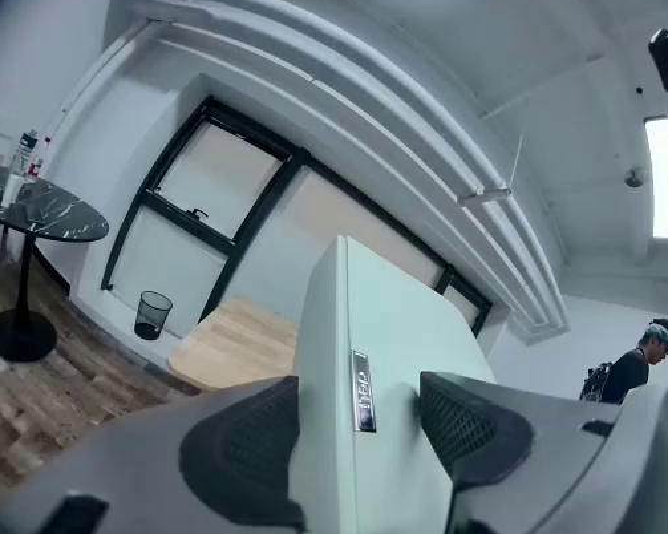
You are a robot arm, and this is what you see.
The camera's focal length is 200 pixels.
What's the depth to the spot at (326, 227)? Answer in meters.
It's 1.479 meters away.
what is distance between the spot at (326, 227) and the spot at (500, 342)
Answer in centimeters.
Just about 215.9 centimeters.
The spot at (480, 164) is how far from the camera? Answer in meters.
I'd say 0.814 meters.
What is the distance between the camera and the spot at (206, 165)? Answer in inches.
The camera is 49.2 inches from the spot at (206, 165).
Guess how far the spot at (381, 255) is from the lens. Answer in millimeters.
Estimated at 1589 millimeters.
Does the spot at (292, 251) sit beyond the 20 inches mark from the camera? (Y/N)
Y.
